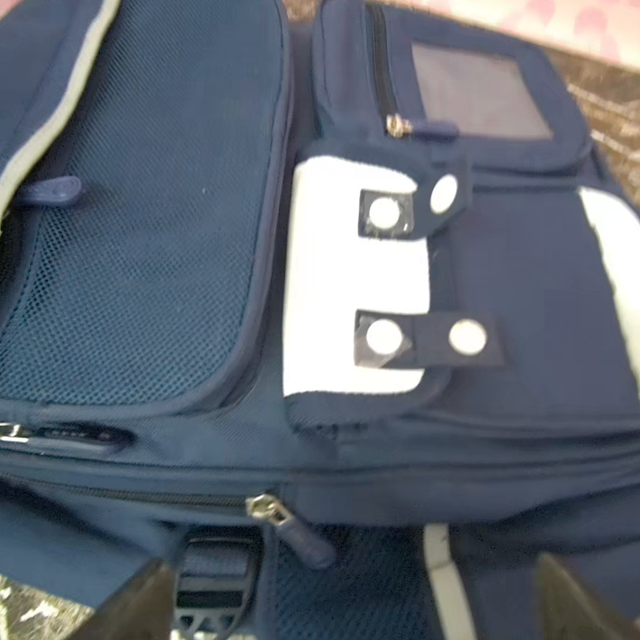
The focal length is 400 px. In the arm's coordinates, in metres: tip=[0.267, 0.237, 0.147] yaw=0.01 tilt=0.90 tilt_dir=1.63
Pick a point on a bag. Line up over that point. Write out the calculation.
Bag: pixel (297, 345)
Spot straight below the gripper: (359, 537)
Gap right in the picture ≈ -0.019 m
Gap up in the picture ≈ 0.062 m
Picture right, in the arm's axes = (cos(yaw), sin(yaw)) = (cos(0.01), sin(0.01)) = (1.000, 0.010)
Picture up, in the arm's axes = (-sin(yaw), cos(yaw)) = (-0.010, 1.000)
Move = gap right * picture right + gap up * picture up = -0.019 * (1.000, 0.010) + 0.062 * (-0.010, 1.000) = (-0.020, 0.062) m
New position = tip + move = (0.267, 0.237) + (-0.020, 0.062) = (0.247, 0.299) m
Length of the move = sqrt((-0.020)^2 + 0.062^2) = 0.065 m
Lined up to begin with (within 0.02 m)? 0.065 >= 0.02, so no
